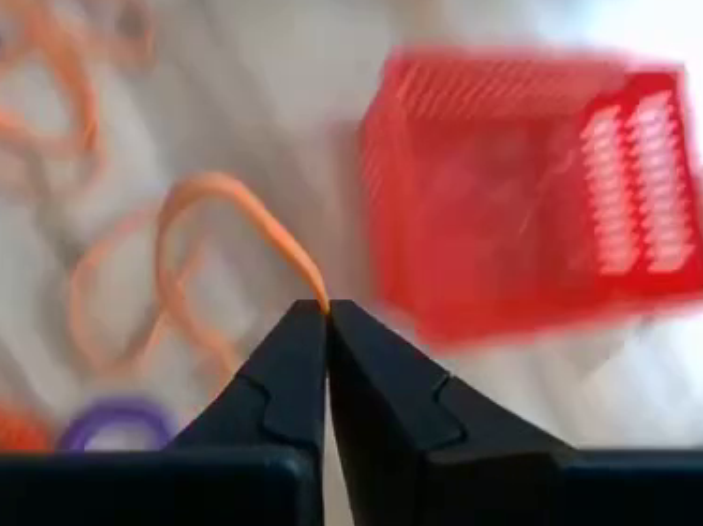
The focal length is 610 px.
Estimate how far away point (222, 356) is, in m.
0.26
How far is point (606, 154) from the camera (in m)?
0.30
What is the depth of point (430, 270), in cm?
29.0
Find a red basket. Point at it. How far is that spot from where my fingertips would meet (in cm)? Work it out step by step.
Where the fingertips would meet: at (336, 319), depth ≈ 10.9 cm
Red basket: at (537, 219), depth ≈ 31.0 cm
Forward = object depth - fingertip depth = 31.0 - 10.9 = 20.1 cm
Right of the fingertips ≈ 12.2 cm
Down from the fingertips ≈ -1.7 cm
Total distance = √(forward² + right² + down²) = √(20.1² + 12.2² + (-1.7)²) = 23.6 cm
